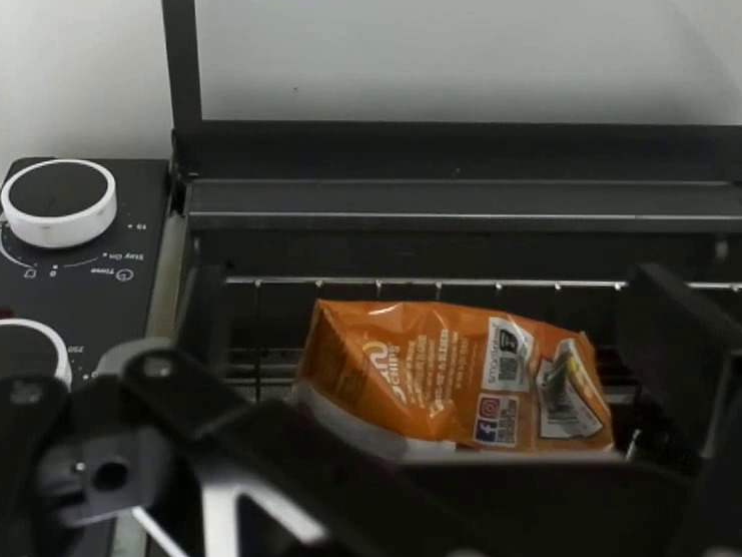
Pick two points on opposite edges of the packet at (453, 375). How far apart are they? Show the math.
True size ≈ 11.7 cm
Endpoints: (303, 354), (604, 397)
Apparent size = √((604 - 303)² + (397 - 354)²) = 304 px
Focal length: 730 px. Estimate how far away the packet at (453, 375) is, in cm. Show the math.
Distance from the camera = focal length × true size / apparent size = 730 × 11.7 / 304 = 28.1 cm
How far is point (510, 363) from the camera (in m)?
0.289
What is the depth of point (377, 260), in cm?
33.4
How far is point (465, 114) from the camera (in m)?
0.356
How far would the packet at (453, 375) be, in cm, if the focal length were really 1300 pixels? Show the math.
Distance from the camera = focal length × true size / apparent size = 1300 × 11.7 / 304 = 50.0 cm
